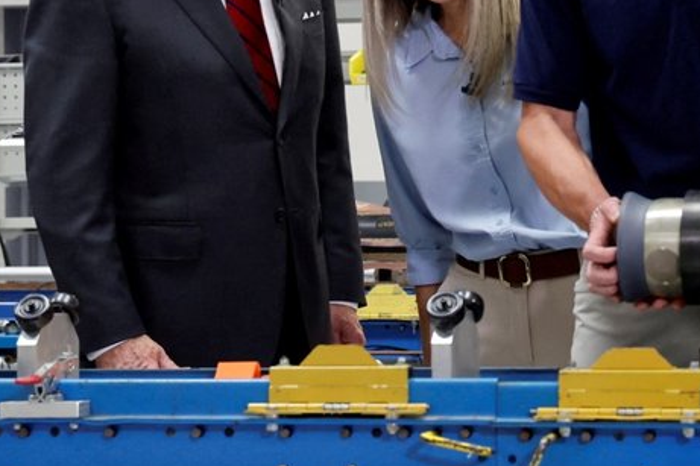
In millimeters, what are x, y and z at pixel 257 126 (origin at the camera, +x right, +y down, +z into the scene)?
(-130, -149, 2499)

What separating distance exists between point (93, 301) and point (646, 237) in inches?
31.8

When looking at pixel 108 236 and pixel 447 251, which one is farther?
pixel 447 251

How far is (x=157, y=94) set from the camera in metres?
2.46

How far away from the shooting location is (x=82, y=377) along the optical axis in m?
2.15

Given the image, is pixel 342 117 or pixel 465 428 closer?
pixel 465 428

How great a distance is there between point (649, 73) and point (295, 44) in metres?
0.58

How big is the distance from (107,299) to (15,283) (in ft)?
6.70

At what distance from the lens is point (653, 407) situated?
1836 mm

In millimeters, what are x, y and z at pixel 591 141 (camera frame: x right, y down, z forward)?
(317, -119, 2337)

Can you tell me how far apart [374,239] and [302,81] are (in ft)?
7.58

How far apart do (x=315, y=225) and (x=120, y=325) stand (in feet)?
1.17

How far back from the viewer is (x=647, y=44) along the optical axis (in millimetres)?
2177

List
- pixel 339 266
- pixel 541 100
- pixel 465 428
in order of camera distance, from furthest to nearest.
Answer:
pixel 339 266, pixel 541 100, pixel 465 428

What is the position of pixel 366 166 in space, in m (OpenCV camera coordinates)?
(0.09, -0.35, 9.25)

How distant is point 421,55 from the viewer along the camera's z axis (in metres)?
2.87

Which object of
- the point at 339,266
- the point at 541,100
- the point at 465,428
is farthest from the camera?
the point at 339,266

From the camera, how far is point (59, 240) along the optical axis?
2391mm

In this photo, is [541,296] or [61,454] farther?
[541,296]

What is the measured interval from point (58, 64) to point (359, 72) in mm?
2142

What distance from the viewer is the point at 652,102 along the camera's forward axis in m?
2.19

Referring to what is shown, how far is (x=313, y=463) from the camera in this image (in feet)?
6.26

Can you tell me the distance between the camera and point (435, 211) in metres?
2.84
